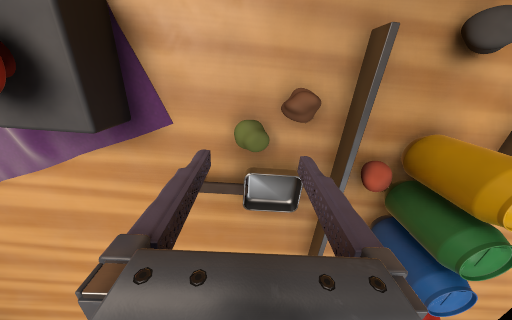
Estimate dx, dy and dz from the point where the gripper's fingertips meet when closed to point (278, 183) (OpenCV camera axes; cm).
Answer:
(3.1, 3.0, 7.2)

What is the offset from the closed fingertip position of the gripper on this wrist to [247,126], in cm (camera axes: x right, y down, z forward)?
(-0.8, -3.6, 1.9)

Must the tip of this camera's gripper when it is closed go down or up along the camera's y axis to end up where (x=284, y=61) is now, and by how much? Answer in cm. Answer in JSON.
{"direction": "up", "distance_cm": 10.0}

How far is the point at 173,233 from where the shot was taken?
0.09 metres

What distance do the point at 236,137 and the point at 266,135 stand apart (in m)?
0.03

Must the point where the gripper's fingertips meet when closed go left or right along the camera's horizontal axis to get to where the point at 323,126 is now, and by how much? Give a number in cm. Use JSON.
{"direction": "right", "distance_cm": 7.9}

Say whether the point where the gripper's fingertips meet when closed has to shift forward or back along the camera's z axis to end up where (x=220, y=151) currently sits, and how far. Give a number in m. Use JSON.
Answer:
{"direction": "forward", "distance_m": 0.054}

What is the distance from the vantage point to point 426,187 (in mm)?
214

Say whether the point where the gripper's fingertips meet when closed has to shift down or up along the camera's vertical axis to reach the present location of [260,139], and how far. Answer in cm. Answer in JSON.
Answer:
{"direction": "up", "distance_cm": 2.2}

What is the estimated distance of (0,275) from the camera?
31.6 centimetres

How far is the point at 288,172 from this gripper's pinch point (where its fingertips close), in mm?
69

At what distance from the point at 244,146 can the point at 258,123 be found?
0.095ft

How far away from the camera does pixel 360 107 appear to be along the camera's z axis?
0.595 ft

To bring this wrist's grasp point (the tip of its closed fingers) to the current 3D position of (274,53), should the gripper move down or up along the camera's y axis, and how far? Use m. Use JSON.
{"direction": "up", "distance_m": 0.106}

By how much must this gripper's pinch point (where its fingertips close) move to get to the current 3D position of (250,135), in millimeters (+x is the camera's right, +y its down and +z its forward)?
(-5, -26, 17)

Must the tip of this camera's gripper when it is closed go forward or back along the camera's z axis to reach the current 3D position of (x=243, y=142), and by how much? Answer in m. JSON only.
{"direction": "forward", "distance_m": 0.022}

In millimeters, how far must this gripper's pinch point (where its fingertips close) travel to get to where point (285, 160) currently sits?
71

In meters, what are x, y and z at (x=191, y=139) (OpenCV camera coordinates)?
(-0.077, -0.024, 0.216)

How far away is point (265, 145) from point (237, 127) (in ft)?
0.12

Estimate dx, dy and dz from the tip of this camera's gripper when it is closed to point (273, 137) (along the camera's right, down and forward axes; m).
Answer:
(0.022, -0.028, 0.048)
